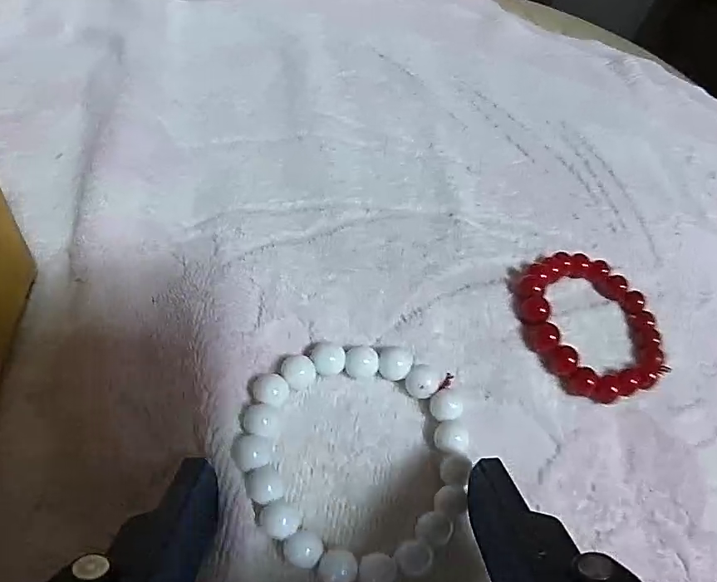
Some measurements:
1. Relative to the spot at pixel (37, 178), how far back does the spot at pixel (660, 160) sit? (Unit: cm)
10.5
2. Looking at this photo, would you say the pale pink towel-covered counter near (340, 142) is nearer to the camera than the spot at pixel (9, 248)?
no
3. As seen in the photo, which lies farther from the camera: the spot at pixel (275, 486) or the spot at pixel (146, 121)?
spot at pixel (146, 121)
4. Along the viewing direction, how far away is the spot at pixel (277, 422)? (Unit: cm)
12.8
